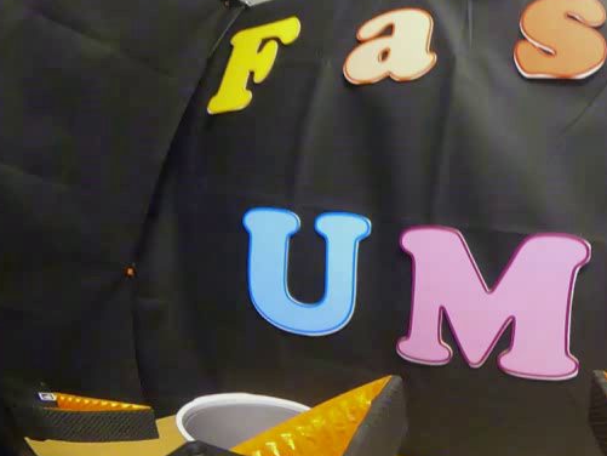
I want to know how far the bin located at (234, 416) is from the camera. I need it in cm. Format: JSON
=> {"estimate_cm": 47.5}
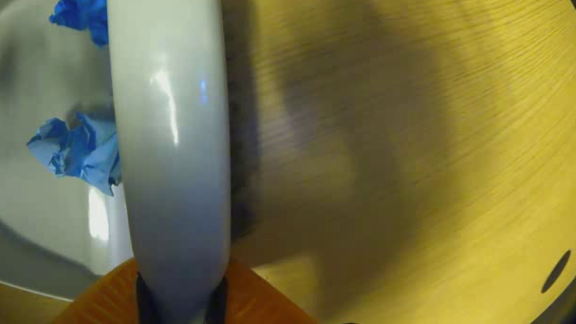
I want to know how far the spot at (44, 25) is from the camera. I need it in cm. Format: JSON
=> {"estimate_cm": 11.7}
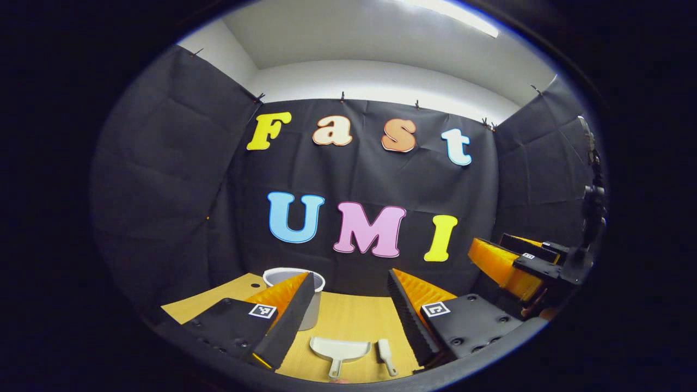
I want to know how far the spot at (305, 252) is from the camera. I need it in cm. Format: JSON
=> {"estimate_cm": 59.4}
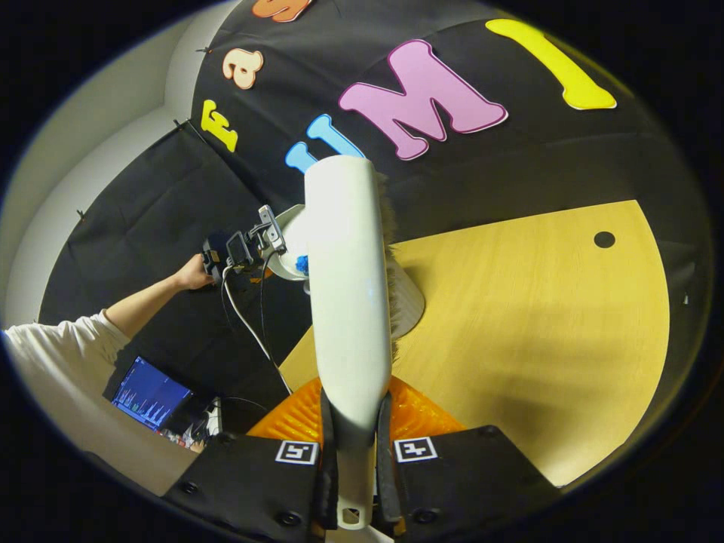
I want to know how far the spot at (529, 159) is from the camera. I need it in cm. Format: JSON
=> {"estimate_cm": 41.4}
